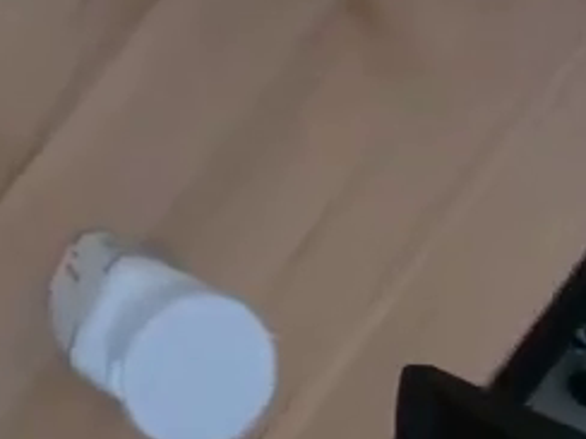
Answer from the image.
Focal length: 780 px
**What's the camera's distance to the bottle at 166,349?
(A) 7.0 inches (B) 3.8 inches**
(A)

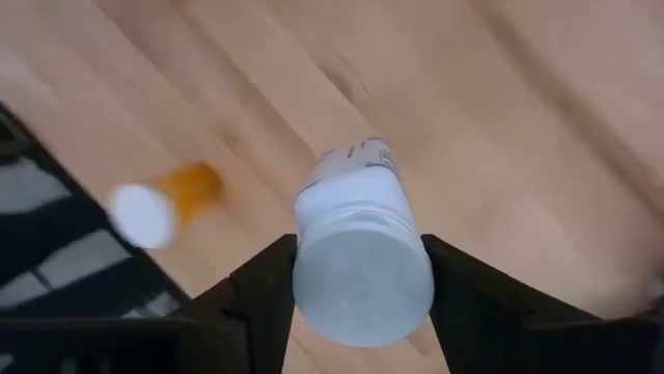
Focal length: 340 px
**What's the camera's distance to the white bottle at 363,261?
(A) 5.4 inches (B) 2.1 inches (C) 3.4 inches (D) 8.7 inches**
(C)

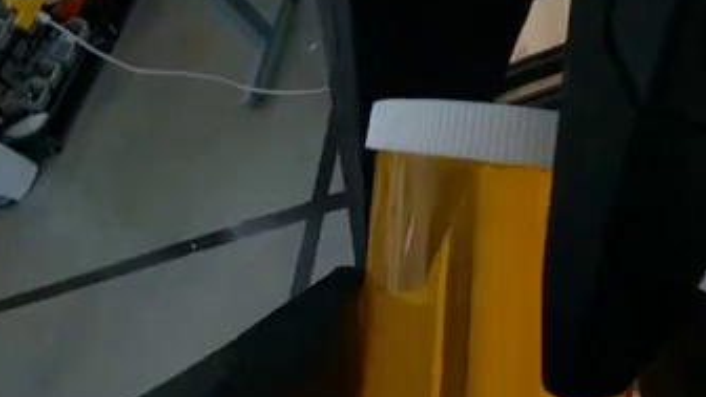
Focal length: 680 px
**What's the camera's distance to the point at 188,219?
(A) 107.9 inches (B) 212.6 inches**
(A)

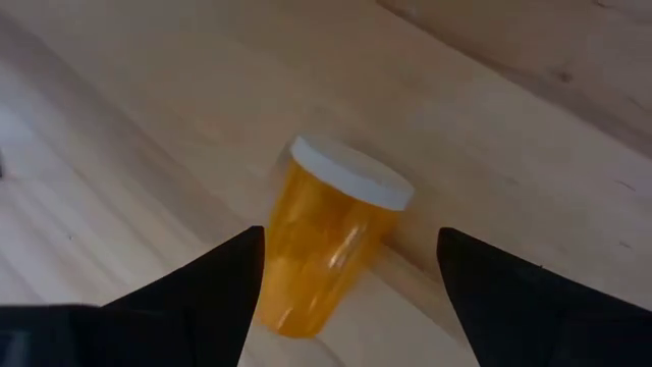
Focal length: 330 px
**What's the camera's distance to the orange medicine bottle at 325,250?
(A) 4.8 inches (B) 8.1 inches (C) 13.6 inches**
(A)

